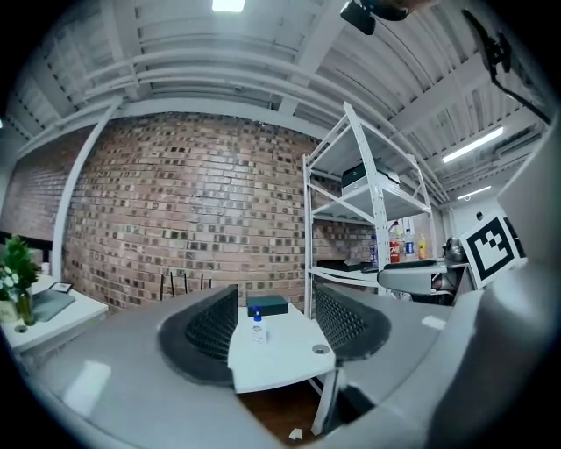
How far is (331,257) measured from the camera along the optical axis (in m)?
1.06

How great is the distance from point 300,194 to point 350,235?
62.7cm

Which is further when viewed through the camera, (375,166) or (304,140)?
(304,140)

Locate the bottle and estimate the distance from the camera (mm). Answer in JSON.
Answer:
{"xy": [258, 331], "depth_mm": 406}

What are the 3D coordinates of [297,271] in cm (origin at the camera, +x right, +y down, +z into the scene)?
(13.0, 37.2, 93.7)

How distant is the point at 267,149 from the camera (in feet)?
3.57

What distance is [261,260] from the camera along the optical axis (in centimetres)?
87.3

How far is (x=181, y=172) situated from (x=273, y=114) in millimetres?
1111

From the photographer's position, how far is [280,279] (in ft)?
2.91

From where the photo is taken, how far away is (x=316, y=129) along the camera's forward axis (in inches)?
53.95

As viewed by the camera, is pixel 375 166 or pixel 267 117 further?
pixel 267 117

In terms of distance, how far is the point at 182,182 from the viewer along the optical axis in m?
0.80

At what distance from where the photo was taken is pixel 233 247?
833mm

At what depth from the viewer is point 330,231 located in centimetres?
110.6

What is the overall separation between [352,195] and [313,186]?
37.3 centimetres

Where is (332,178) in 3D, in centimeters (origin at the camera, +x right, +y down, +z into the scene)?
(51.7, -42.0, 121.8)

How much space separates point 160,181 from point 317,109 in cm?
160.8
